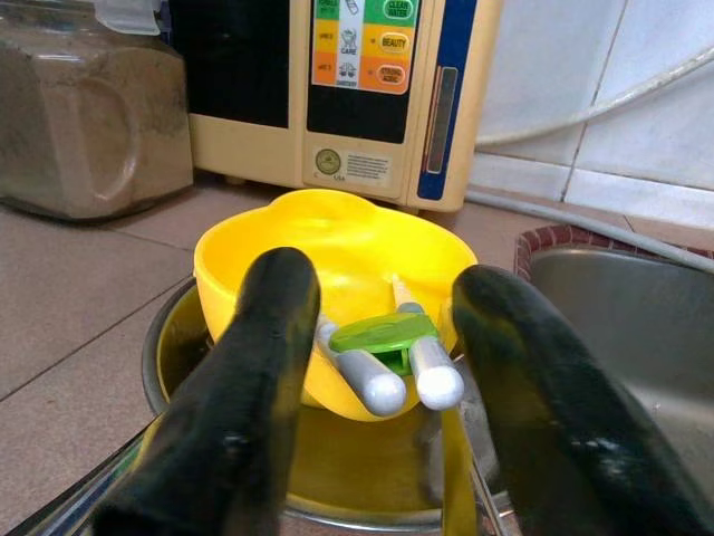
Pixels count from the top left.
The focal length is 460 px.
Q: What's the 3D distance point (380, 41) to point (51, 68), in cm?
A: Best guess: 19 centimetres.
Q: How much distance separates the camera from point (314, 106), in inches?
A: It's roughly 12 inches from the lens.
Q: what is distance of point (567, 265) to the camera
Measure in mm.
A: Roughly 366 millimetres.
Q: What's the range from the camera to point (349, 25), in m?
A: It's 0.28 metres away.
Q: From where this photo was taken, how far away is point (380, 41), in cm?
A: Roughly 28 centimetres from the viewpoint.
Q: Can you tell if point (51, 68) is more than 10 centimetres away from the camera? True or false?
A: true
